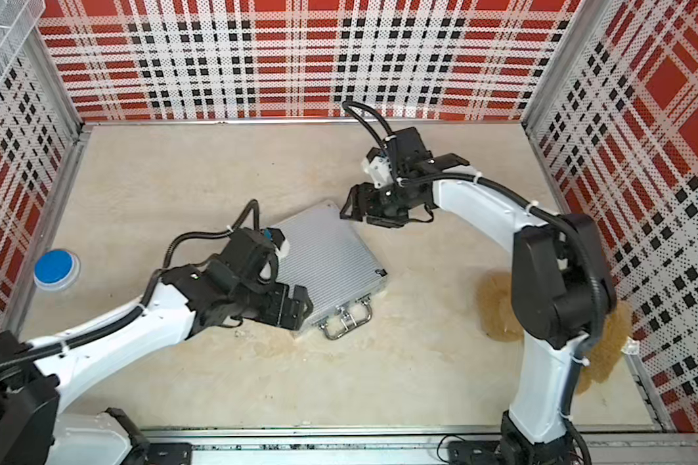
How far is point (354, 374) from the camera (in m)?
0.844
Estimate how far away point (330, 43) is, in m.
1.111
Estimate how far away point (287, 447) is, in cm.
78.0
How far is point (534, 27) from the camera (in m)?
1.066
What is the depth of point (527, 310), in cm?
54.4
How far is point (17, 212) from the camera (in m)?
1.020
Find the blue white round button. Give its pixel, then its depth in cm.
(54, 272), 94.3 cm
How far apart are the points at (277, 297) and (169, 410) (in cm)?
29.5
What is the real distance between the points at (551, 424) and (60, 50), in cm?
114.5
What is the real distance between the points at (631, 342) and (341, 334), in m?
0.456
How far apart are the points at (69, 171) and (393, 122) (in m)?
0.835
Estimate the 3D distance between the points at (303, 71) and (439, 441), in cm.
81.4
